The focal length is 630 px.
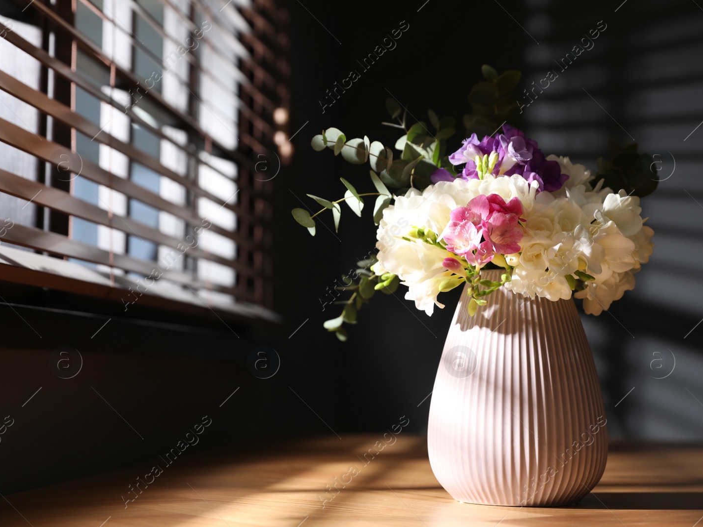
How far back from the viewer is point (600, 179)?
2.87 feet

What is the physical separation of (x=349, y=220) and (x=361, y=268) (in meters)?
0.98

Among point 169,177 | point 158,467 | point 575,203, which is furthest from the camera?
point 169,177

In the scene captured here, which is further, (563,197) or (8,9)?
(8,9)

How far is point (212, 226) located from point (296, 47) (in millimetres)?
749

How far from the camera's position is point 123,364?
3.50 ft

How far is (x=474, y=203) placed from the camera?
0.68 meters

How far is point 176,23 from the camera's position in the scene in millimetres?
1411

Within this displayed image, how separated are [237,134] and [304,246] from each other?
40cm

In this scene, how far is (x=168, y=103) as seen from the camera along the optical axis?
1315mm

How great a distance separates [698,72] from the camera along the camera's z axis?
1.84 metres

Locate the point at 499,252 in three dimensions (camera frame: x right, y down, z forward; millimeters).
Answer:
(160, -12, 676)

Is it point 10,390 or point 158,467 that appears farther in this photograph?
point 158,467

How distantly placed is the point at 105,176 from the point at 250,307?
585 mm

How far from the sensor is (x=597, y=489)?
87 centimetres

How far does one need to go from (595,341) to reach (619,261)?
124 cm

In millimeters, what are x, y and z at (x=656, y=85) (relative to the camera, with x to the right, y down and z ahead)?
(914, -532, 1864)

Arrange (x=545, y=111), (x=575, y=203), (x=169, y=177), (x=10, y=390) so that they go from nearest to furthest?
1. (x=575, y=203)
2. (x=10, y=390)
3. (x=169, y=177)
4. (x=545, y=111)

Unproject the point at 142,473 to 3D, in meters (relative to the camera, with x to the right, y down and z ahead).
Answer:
(-0.32, 0.32, 0.97)

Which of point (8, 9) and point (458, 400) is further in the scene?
point (8, 9)

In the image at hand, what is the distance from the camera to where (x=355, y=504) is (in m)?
0.78

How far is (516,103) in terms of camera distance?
2.86ft

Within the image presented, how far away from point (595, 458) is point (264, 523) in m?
0.39
